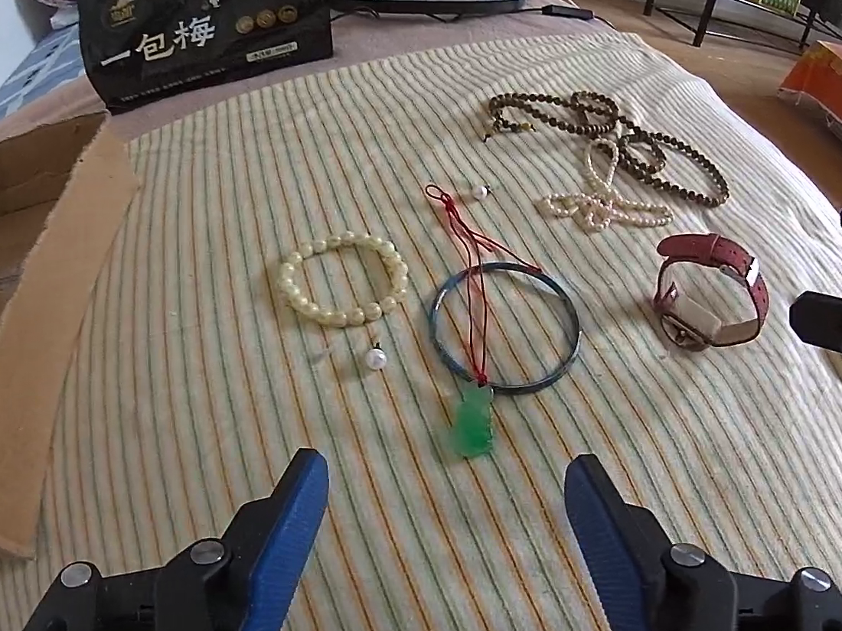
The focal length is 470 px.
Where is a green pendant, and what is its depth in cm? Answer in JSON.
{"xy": [471, 434], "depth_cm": 18.2}
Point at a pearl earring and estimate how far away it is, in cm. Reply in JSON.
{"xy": [375, 358], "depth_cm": 19.6}
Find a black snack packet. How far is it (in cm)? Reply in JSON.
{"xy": [210, 34], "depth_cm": 31.5}
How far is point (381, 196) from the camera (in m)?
0.256
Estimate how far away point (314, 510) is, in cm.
10.3
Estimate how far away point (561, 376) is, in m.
0.201
